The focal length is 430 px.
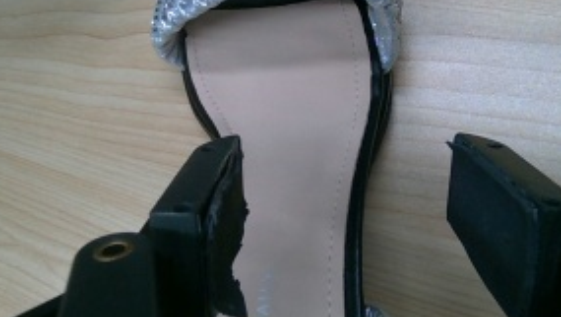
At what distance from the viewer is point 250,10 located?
0.581 feet

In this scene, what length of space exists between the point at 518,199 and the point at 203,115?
12.7cm

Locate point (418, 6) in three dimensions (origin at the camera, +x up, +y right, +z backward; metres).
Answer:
(0.062, 0.056, -0.167)

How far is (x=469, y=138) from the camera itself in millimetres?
93

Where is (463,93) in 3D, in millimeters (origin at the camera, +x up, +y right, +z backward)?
(24, 68, -154)

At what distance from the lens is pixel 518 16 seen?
0.499 ft

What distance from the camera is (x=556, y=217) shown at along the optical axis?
0.07 meters

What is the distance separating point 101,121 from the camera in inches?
8.33

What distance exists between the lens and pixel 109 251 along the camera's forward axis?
0.227ft

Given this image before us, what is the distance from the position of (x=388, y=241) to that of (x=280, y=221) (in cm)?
4.4

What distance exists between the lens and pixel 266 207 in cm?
13.9

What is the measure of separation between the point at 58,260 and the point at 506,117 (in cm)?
19.8

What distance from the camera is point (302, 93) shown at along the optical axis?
0.522ft

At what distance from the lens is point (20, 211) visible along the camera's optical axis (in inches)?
8.52

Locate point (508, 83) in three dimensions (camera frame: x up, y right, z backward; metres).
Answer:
(0.027, 0.083, -0.149)

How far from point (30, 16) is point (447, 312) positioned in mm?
258

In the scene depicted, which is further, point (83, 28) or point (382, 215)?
point (83, 28)

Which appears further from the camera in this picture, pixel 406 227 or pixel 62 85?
pixel 62 85

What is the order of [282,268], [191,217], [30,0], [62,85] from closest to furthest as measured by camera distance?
[191,217] → [282,268] → [62,85] → [30,0]

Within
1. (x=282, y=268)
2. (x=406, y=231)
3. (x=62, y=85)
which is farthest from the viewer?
(x=62, y=85)

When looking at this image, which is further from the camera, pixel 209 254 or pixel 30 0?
pixel 30 0

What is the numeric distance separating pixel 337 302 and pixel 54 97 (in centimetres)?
18.5

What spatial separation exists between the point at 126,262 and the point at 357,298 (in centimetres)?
6.9
